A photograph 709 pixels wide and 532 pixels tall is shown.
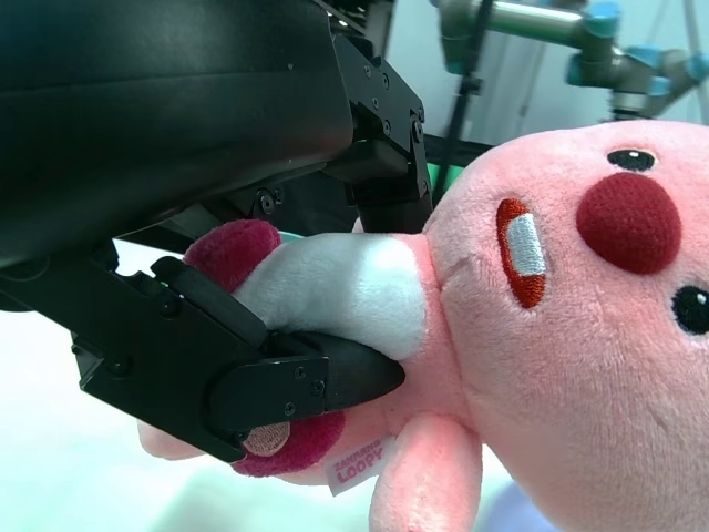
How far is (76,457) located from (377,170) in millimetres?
256

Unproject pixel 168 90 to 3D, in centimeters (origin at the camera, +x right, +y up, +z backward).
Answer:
(-2.6, 2.4, -6.0)

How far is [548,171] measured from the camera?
10.4 cm

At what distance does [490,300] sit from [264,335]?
2.02 inches

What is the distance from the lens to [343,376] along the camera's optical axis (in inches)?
4.04

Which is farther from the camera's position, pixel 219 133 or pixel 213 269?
pixel 213 269

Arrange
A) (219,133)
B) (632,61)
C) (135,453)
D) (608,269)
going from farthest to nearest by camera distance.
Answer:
1. (632,61)
2. (135,453)
3. (608,269)
4. (219,133)

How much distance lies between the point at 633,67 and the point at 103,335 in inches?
39.79

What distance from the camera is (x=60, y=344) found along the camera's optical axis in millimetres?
346

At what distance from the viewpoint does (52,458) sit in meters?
0.252

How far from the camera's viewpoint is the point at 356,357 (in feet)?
0.349

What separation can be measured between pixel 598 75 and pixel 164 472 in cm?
96.5

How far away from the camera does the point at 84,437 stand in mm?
270

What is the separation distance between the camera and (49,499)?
230mm

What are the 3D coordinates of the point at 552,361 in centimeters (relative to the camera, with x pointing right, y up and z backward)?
(4.1, -2.1, -9.4)

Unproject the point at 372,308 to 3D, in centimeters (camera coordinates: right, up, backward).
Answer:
(0.3, -1.0, -10.8)

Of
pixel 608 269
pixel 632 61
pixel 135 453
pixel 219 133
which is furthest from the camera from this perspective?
pixel 632 61

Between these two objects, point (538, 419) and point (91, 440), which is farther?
point (91, 440)

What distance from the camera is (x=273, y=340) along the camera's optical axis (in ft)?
0.334

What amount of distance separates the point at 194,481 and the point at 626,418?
0.248 metres

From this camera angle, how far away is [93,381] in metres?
0.076

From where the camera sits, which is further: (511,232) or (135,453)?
(135,453)

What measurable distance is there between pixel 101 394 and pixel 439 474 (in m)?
0.074
